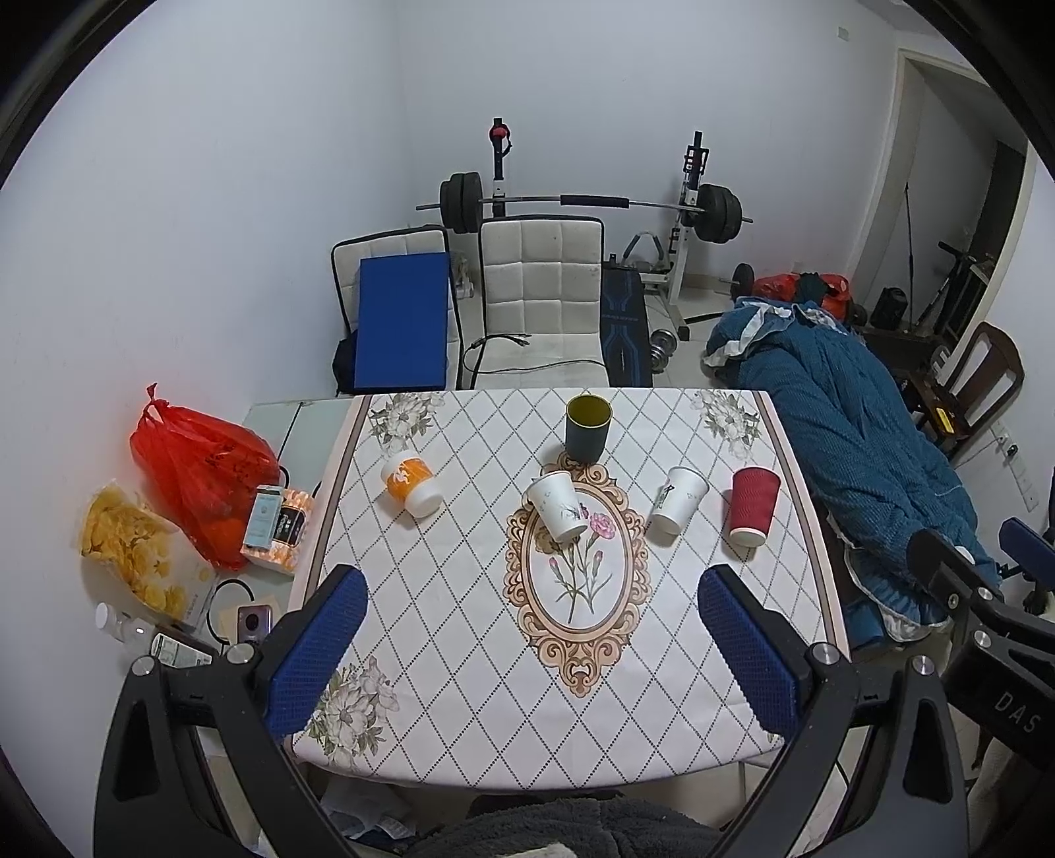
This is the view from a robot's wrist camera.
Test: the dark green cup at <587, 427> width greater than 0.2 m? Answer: No
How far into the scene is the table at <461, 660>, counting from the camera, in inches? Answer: 19.4 in
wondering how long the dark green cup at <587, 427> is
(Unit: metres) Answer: 0.121 m
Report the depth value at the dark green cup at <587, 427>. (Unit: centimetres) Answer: 62.0 cm
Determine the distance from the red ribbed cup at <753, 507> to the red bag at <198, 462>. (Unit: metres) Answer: 0.912 m
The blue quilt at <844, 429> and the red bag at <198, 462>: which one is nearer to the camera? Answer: The red bag
